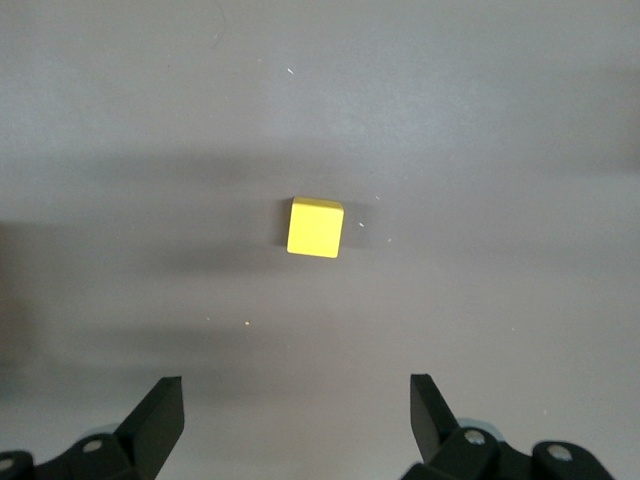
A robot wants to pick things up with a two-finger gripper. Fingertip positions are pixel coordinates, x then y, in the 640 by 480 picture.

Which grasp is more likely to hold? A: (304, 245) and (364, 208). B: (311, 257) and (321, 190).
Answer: B

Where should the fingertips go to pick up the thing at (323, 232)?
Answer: [[280, 219], [348, 228]]

